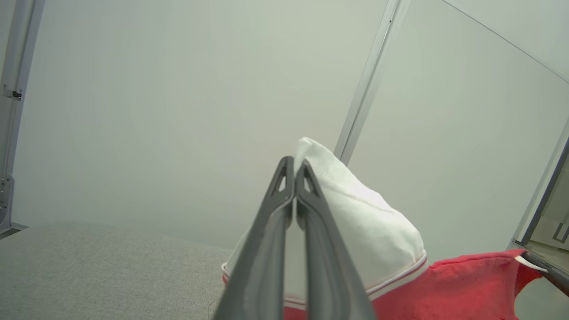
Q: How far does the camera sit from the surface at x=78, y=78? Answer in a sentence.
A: The range from the camera to the surface at x=78, y=78 is 59.6 cm.
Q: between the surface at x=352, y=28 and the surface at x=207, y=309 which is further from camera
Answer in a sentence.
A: Measured from the camera, the farther of the surface at x=352, y=28 and the surface at x=207, y=309 is the surface at x=352, y=28.
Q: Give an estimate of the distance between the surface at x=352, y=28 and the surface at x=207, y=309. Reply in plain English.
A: Straight-line distance, the surface at x=352, y=28 to the surface at x=207, y=309: 77.6 cm.
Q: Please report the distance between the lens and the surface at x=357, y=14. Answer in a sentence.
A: By my estimate, the surface at x=357, y=14 is 66.5 cm from the camera.
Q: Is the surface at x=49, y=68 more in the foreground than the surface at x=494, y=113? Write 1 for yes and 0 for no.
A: 1
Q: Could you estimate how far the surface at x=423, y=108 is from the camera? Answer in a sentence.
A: Measured from the camera, the surface at x=423, y=108 is 75.2 cm away.
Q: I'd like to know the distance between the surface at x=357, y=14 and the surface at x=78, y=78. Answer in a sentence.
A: The distance from the surface at x=357, y=14 to the surface at x=78, y=78 is 84.0 cm.
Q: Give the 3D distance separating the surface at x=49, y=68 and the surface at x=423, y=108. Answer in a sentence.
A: The surface at x=49, y=68 and the surface at x=423, y=108 are 116.4 cm apart.
